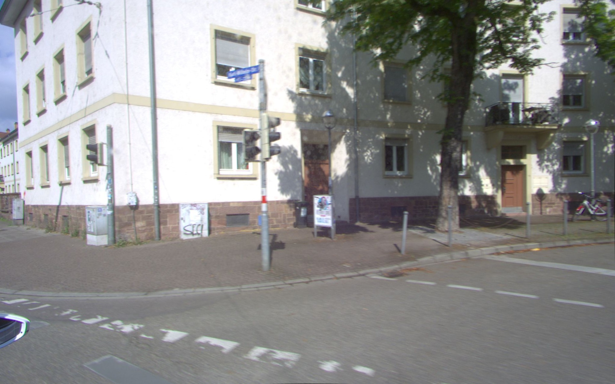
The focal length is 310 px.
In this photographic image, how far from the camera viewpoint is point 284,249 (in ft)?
26.3

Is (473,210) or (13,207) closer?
(473,210)

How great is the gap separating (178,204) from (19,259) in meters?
3.84

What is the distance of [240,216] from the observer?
1069 cm

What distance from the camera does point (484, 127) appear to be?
14.4m

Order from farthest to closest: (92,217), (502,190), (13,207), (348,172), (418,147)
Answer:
(13,207)
(502,190)
(418,147)
(348,172)
(92,217)

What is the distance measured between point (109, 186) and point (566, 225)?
15.2 meters

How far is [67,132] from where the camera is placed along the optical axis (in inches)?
454

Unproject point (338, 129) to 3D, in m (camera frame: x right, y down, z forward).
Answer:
(1.20, -2.58, 12.29)

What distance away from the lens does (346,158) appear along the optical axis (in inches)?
493

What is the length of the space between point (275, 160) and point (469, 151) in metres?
9.03

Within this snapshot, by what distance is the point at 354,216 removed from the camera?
12588mm

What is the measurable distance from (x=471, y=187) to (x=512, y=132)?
10.7ft

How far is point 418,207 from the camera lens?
13565 millimetres

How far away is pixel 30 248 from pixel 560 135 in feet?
69.3

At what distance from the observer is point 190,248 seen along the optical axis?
8189 millimetres

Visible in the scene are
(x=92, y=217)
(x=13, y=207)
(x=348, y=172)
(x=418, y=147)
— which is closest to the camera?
(x=92, y=217)

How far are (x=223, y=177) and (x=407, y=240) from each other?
6.09 metres

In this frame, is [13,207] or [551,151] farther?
[13,207]

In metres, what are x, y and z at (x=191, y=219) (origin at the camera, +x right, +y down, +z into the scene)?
(-3.54, 0.64, 9.54)

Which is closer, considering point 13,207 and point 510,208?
point 510,208

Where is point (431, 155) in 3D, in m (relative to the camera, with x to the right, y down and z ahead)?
(5.42, -1.78, 13.78)

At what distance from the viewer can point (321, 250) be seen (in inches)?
316
